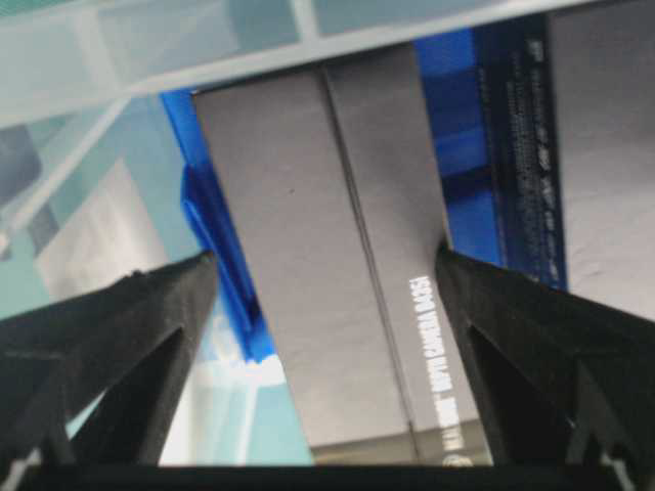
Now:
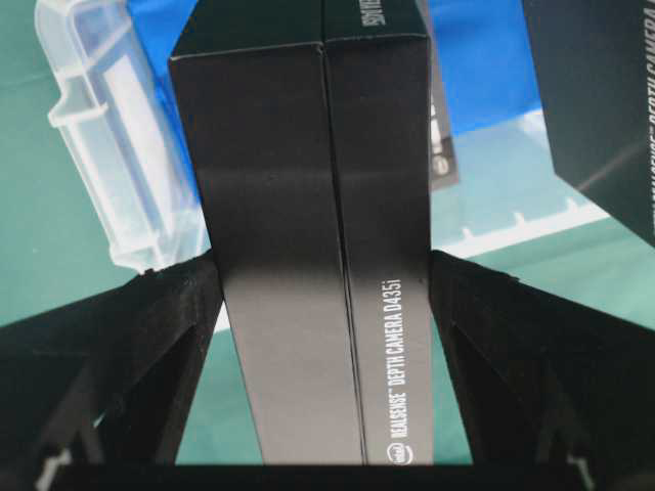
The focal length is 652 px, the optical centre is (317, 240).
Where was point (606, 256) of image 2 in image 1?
out of view
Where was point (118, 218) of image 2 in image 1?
out of view
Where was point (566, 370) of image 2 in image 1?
on the gripper
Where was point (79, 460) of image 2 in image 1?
on the gripper
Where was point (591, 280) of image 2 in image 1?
out of view
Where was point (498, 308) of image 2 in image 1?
on the gripper
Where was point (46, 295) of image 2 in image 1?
hidden
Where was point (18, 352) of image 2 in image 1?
on the gripper
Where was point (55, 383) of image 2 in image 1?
on the gripper
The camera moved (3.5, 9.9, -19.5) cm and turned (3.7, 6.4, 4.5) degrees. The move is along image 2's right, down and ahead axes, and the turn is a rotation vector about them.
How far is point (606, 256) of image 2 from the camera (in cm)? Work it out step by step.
Same point in image 1: out of view, so can't triangulate
Depth by eye ≈ 56.4 cm
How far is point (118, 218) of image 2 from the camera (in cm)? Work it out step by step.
Same point in image 1: out of view, so can't triangulate
Depth by eye ≈ 32.8 cm
